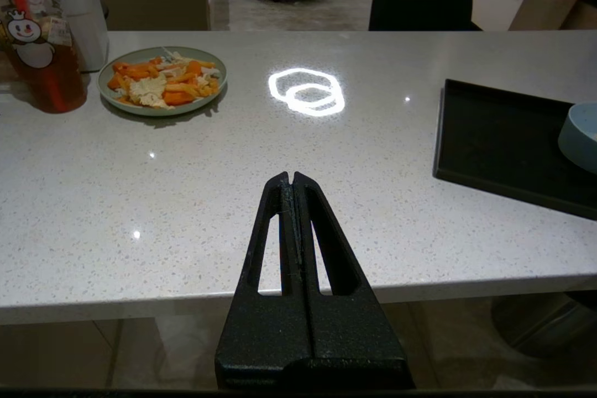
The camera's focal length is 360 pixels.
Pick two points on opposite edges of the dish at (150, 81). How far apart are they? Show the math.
True span: about 20.2 cm
Edge pixels: (98, 81), (225, 81)
Span in the image = 225 - 98 = 127 px
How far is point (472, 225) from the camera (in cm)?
42.0
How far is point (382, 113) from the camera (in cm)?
56.8
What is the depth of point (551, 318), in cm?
106.7
